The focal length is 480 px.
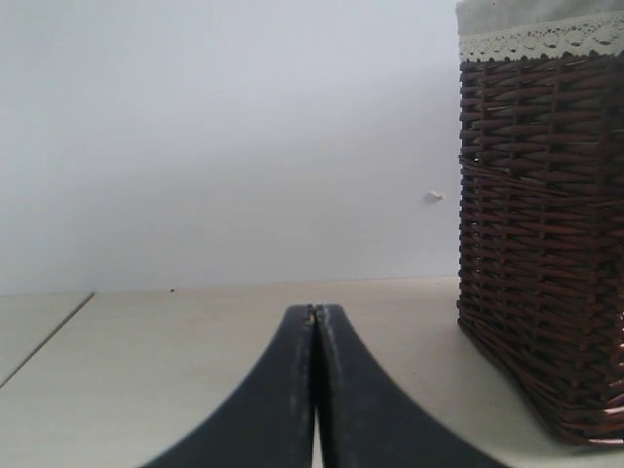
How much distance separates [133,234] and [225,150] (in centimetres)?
18.7

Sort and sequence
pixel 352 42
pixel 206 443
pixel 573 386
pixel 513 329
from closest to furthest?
pixel 206 443 < pixel 573 386 < pixel 513 329 < pixel 352 42

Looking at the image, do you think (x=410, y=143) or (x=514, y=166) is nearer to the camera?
(x=514, y=166)

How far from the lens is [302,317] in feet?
0.351

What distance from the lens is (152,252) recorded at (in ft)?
2.318

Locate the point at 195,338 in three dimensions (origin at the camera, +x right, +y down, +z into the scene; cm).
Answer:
(-13.9, 15.3, 58.2)

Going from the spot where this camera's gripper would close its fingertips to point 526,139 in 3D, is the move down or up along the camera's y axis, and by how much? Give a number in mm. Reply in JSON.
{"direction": "up", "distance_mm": 89}

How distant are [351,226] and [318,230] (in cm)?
4.8

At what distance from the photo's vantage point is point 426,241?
2.267ft

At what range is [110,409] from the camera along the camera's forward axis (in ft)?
1.529

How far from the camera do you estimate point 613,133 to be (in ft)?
1.019

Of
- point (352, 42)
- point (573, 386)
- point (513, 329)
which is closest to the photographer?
point (573, 386)

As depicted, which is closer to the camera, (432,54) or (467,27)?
(467,27)

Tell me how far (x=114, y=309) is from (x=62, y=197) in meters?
0.175

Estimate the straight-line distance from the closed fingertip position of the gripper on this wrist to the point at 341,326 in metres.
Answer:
0.019

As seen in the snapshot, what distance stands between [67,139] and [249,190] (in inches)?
10.01

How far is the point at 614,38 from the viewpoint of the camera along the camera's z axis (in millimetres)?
292

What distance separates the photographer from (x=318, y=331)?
0.325 ft

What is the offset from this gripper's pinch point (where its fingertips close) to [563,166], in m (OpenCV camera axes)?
(0.180, -0.065, 0.228)

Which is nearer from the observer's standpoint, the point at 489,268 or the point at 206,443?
the point at 206,443

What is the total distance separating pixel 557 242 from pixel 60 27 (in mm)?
619

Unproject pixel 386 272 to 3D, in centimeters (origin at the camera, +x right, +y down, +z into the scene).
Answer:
(11.3, 8.9, 70.7)

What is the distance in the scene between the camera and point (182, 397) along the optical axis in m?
0.478

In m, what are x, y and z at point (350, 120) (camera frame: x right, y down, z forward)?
(0.054, -0.123, 0.642)

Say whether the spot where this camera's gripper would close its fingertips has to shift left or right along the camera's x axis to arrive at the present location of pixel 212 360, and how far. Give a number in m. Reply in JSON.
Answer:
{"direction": "left", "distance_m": 0.110}

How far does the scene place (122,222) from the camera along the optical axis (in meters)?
0.694

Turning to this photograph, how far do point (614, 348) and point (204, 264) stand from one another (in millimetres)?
523
